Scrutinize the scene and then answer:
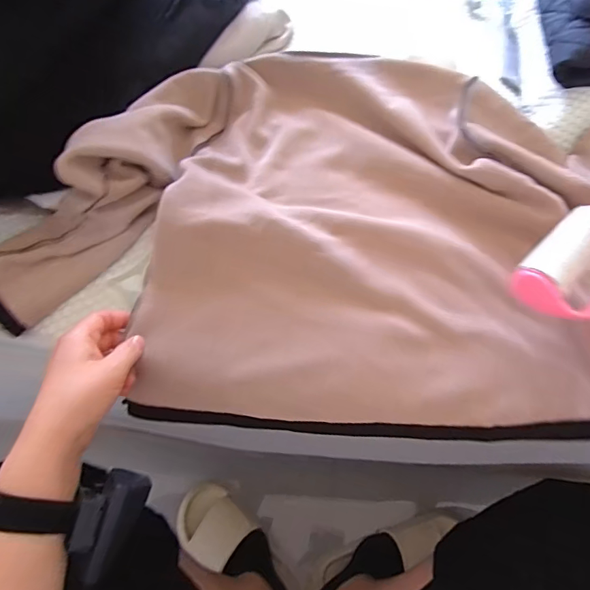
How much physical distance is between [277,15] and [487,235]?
49.8 cm

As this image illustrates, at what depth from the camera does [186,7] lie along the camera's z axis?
1.903ft

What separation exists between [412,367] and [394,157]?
26.3 centimetres

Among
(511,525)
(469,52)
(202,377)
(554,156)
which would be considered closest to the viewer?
(202,377)

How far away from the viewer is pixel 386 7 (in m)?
0.753

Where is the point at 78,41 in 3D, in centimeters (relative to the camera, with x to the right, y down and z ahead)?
(-29.8, -35.2, 61.1)

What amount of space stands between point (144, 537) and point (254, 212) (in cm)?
43.9

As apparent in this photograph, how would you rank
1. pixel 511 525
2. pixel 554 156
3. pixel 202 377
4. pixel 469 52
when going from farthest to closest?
1. pixel 469 52
2. pixel 511 525
3. pixel 554 156
4. pixel 202 377

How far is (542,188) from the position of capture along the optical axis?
0.458m

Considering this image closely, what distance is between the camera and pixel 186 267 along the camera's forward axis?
45.0 centimetres

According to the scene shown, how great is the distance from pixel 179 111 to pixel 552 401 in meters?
0.524

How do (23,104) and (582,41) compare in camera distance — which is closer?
(582,41)

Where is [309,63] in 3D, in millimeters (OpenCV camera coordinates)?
(21, -325, 593)

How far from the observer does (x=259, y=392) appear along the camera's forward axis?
0.439 m

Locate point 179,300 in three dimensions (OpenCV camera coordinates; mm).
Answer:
(-112, 4, 445)

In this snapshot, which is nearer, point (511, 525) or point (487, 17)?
point (511, 525)

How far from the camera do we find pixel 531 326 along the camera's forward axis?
0.437 meters

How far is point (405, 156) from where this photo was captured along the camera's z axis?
0.528 m

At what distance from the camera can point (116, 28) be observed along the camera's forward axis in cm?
64.3

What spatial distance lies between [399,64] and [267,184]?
257 mm

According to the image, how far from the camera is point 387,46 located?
0.724m

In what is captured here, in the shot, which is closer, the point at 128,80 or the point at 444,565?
the point at 444,565

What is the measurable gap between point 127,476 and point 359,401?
0.207 meters
